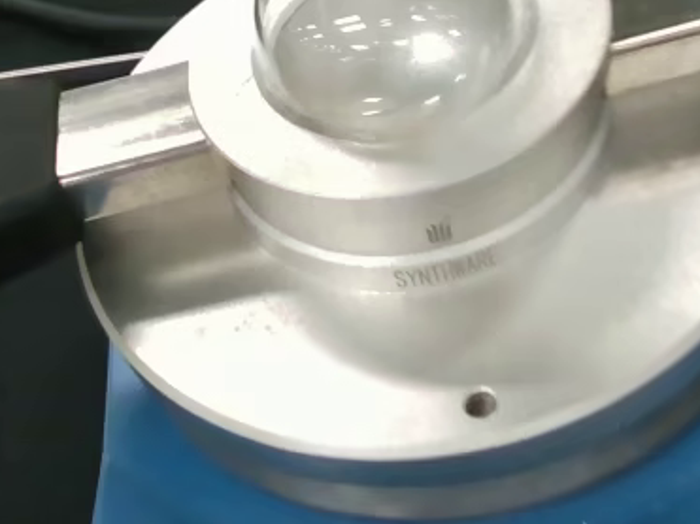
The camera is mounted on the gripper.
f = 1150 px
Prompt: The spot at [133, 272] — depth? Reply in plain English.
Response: Maybe 23.7 cm.

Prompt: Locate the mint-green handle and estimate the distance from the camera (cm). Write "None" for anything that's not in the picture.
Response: None

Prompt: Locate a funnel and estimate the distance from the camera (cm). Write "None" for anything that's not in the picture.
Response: None

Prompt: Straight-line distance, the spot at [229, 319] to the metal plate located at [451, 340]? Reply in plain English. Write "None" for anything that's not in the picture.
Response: roughly 4.5 cm

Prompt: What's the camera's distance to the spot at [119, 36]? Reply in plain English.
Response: Somewhere near 41.1 cm.

